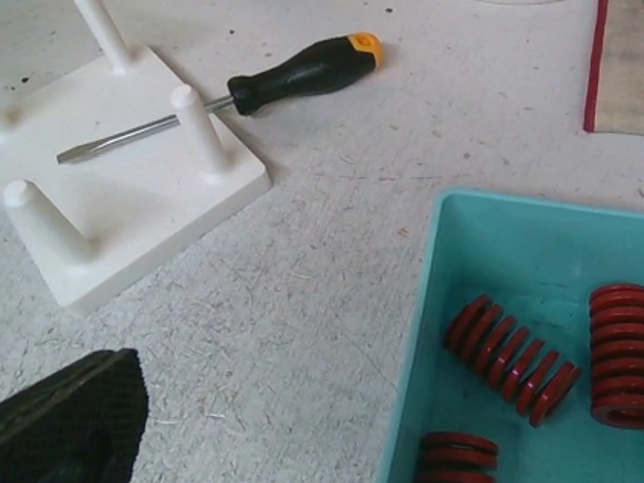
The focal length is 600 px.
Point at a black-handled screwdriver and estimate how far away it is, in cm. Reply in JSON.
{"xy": [332, 63], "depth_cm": 35.1}
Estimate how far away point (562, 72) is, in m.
0.374
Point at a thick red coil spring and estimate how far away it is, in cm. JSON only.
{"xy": [485, 341], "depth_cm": 24.3}
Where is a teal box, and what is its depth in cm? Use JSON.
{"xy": [577, 476], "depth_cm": 23.3}
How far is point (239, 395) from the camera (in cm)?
25.9
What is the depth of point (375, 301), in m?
0.283
